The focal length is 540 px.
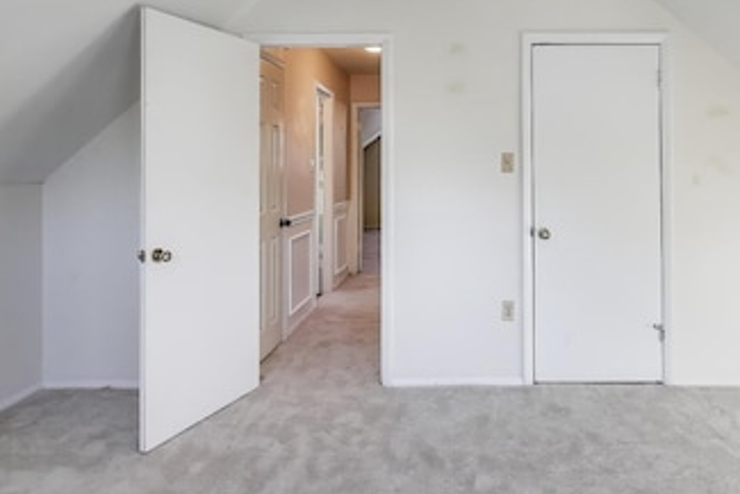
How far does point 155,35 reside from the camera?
8.01ft

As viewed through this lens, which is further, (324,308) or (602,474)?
(324,308)

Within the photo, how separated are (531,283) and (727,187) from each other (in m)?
1.21

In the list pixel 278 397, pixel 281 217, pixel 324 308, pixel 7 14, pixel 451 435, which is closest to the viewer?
pixel 7 14

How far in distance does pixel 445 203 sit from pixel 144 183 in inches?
57.9

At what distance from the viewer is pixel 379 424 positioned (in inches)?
106

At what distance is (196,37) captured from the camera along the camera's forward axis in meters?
2.63

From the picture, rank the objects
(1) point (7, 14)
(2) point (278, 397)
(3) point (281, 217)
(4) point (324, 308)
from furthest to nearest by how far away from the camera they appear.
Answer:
(4) point (324, 308)
(3) point (281, 217)
(2) point (278, 397)
(1) point (7, 14)

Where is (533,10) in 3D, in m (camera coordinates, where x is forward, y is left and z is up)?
(2.81, -0.93, 1.33)

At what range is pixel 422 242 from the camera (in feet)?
10.0

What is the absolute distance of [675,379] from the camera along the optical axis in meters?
2.86

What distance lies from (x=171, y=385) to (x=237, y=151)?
1.15m

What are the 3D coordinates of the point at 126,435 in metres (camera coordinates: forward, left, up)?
(2.78, 1.05, -0.83)

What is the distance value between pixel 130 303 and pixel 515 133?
2.33 m

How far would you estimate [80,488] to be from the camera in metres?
2.35

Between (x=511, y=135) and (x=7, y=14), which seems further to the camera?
(x=511, y=135)

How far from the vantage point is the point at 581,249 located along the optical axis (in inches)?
115

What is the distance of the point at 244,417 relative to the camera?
9.37 feet

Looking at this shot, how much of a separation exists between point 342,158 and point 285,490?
468 centimetres

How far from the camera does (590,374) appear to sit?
2.98m

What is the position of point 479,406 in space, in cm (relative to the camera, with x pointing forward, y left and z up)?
(280, -59, -79)

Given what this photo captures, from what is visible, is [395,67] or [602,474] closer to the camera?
[602,474]

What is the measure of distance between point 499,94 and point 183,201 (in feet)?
5.57
